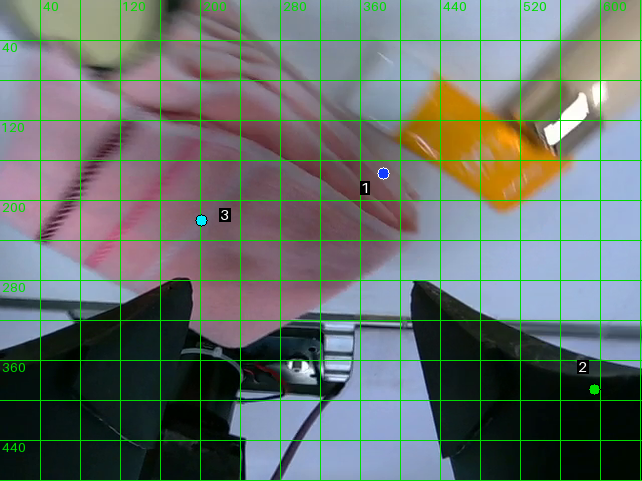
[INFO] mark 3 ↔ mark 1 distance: 0.098 m
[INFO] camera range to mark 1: 0.202 m
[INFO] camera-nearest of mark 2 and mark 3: mark 2
